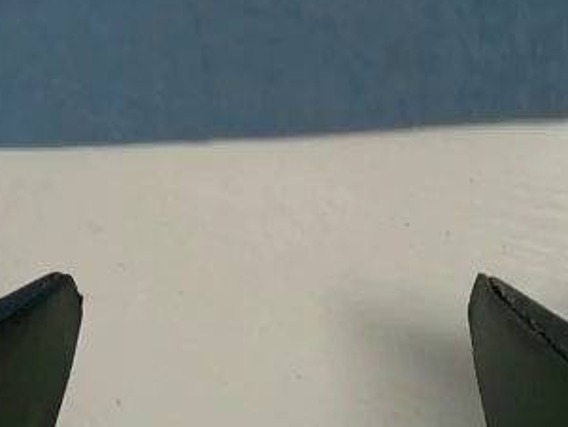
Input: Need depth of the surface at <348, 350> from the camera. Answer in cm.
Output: Estimated at 24.4 cm.
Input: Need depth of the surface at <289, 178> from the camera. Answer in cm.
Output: Estimated at 25.4 cm.
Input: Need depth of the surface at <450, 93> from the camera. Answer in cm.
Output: Estimated at 21.0 cm.
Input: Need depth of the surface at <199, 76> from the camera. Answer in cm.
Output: Estimated at 27.8 cm.
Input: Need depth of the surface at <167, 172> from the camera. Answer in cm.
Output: Estimated at 29.7 cm.
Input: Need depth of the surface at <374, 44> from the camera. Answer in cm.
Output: Estimated at 22.5 cm.
